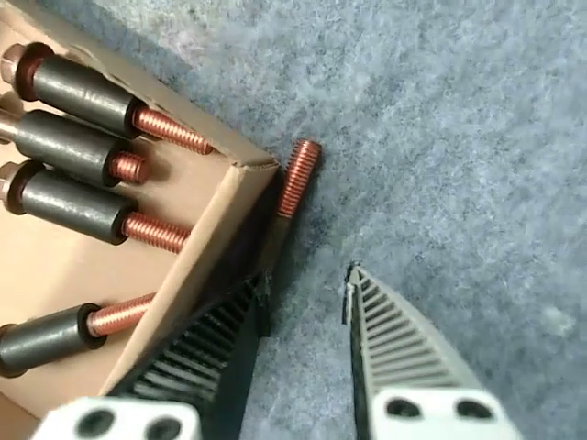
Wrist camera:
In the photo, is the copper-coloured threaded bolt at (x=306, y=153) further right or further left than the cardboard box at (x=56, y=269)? right
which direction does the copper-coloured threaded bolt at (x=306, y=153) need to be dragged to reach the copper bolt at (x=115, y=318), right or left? left
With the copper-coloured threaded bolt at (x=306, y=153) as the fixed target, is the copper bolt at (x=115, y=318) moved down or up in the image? up
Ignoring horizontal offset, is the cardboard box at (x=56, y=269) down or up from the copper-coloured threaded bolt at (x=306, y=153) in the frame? down
